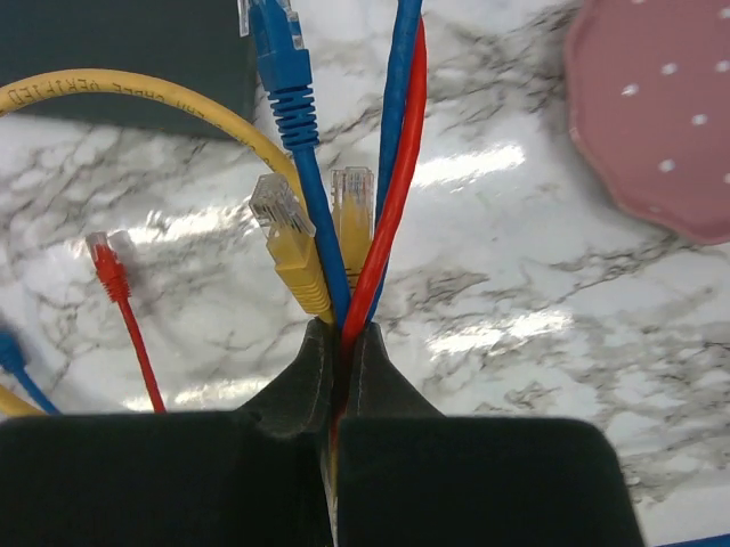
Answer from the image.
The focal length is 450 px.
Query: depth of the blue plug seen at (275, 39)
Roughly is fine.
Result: ~10 centimetres
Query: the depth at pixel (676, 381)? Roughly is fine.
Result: ~29 centimetres
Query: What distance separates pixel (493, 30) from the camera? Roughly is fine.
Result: ~27 centimetres
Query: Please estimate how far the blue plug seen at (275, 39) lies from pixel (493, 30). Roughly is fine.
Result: ~22 centimetres
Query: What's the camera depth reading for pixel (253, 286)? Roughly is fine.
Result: ~28 centimetres
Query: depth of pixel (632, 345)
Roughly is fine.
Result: ~29 centimetres
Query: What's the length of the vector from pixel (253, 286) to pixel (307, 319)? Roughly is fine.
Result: ~4 centimetres
